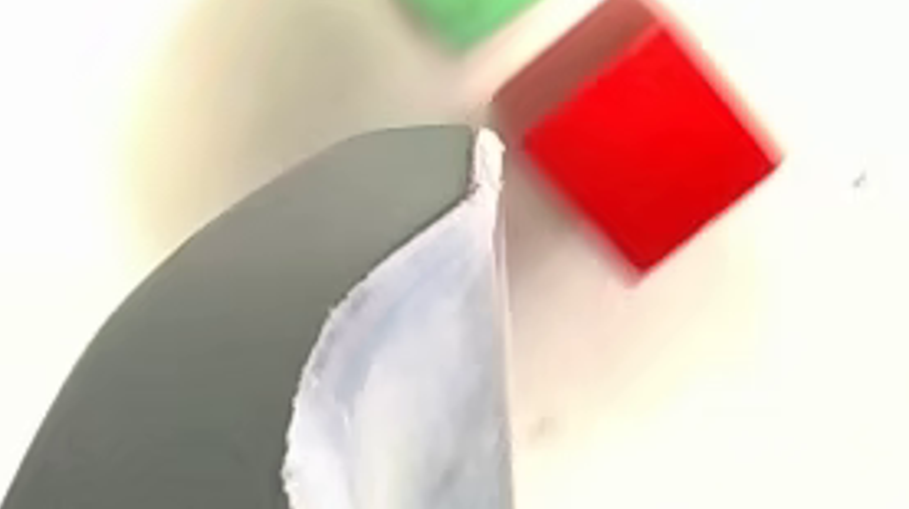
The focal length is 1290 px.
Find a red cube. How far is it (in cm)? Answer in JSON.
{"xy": [618, 113], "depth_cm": 25.1}
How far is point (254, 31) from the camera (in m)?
0.278
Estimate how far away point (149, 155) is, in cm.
28.6
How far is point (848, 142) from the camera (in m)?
0.302
